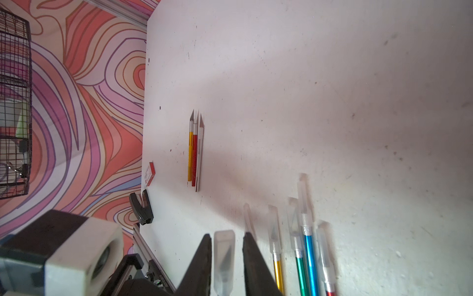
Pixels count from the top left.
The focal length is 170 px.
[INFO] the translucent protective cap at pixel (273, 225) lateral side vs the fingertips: Right.
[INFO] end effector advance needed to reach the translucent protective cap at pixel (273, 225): 3 in.
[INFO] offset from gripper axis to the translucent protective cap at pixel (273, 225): Right 2 in; down 3 in.
